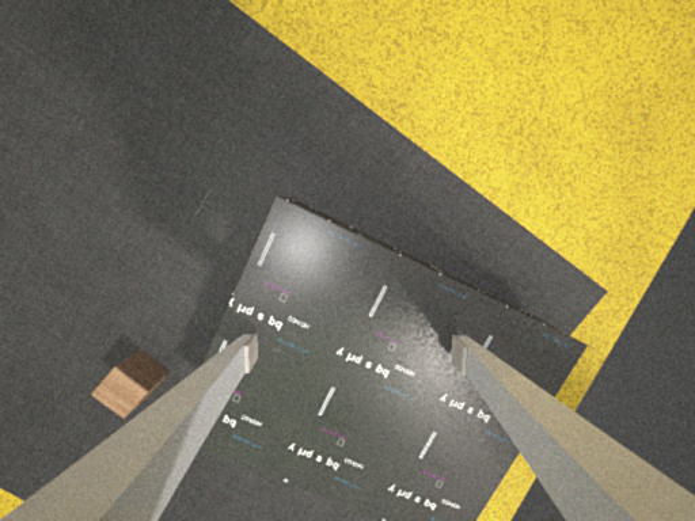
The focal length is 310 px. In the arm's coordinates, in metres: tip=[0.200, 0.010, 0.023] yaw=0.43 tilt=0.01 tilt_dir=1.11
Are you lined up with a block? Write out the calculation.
Block: pixel (129, 383)
Spot straight below the gripper: (354, 343)
Offset right in the image ≈ -0.136 m
Offset up in the image ≈ -0.039 m
Image right, in the arm's axes = (cos(yaw), sin(yaw)) = (cos(0.43), sin(0.43)) = (0.909, 0.417)
Image up, in the arm's axes = (-sin(yaw), cos(yaw)) = (-0.417, 0.909)
Move = offset right × image right + offset up × image up = -0.136 × (0.909, 0.417) + (-0.039) × (-0.417, 0.909) = (-0.107, -0.092) m
Goal = tip + move = (0.200, 0.010) + (-0.107, -0.092) = (0.093, -0.082) m
Length of the move = √((-0.107)² + (-0.092)²) = 0.141 m
Lined up (within 0.02 m)? 0.141 ≥ 0.02, so no
